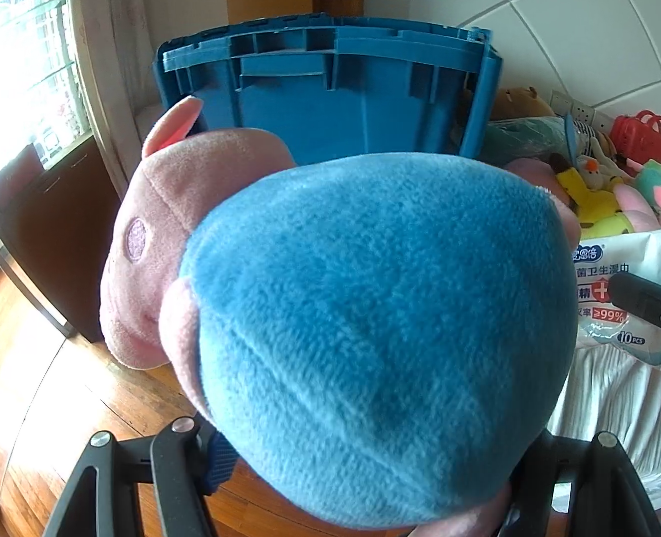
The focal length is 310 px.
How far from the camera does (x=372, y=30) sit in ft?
0.630

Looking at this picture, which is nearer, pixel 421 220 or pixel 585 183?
pixel 421 220

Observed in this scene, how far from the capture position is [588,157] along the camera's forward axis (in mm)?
368

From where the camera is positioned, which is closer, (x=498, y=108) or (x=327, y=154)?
(x=327, y=154)

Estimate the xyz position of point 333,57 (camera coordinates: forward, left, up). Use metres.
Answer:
(0.225, 0.001, 0.187)

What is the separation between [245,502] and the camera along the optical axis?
77.0 cm

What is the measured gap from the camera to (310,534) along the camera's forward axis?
2.295 feet

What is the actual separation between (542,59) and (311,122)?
920 mm

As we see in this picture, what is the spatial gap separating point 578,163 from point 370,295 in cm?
54.9

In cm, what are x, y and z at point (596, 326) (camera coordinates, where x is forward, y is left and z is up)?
(29.9, -36.6, -7.5)

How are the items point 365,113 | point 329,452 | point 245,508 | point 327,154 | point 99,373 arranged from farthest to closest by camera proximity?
point 99,373
point 245,508
point 327,154
point 365,113
point 329,452

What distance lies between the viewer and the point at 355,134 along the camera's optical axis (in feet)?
0.968

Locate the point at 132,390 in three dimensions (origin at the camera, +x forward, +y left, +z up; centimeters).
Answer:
(104.3, 86.2, -50.2)

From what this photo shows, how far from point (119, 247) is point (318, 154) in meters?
0.276

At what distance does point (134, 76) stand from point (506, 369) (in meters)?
1.430

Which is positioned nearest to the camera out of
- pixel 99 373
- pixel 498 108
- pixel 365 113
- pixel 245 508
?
pixel 365 113

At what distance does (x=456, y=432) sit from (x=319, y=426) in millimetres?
27

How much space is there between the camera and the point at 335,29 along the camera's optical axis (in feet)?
0.658

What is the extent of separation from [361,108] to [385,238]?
25.6cm

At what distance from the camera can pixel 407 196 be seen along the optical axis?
64 mm

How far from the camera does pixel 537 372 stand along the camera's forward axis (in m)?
0.054

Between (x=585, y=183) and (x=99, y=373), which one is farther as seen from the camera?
(x=99, y=373)

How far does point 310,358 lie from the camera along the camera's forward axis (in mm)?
53
